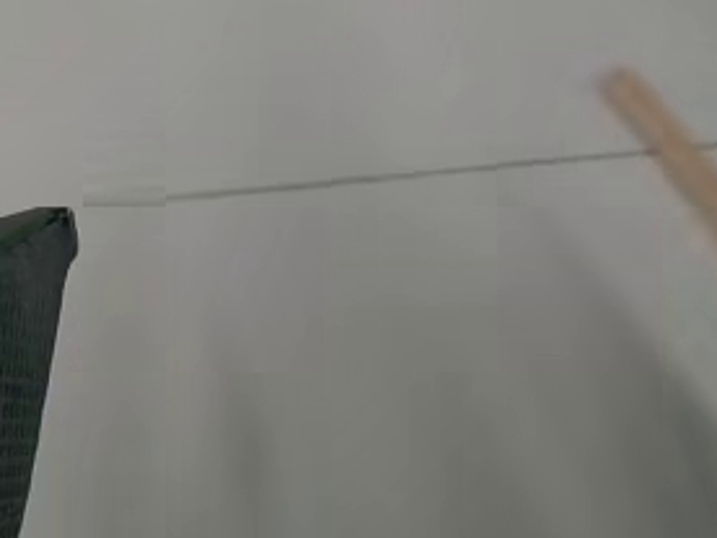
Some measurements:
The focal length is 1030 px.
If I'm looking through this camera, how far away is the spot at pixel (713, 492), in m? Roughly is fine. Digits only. 0.17
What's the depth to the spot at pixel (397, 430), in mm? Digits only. 181
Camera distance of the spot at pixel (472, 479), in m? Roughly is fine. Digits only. 0.17
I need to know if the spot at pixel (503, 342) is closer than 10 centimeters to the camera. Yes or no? No.
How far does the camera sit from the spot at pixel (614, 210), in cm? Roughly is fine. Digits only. 22
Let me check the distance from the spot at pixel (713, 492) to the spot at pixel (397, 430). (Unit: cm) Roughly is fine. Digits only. 5
